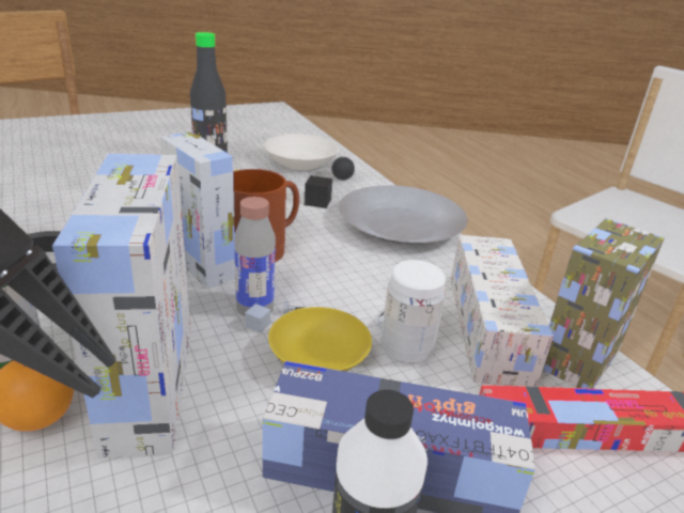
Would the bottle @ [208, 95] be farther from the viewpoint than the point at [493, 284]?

Yes

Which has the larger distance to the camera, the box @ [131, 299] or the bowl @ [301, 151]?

Checking the box @ [131, 299] against the bowl @ [301, 151], the farther from the camera turns out to be the bowl.

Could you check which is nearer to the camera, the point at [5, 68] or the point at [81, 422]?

Out of the point at [5, 68] and the point at [81, 422], closest to the camera is the point at [81, 422].

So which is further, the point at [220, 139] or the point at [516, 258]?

As for the point at [220, 139] and the point at [516, 258], the farther away is the point at [220, 139].

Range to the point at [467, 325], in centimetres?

The point at [467, 325] is at a depth of 63.9 cm.

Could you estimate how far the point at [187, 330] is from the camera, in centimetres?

The distance from the camera to the point at [187, 330] comes out to 60.2 cm.

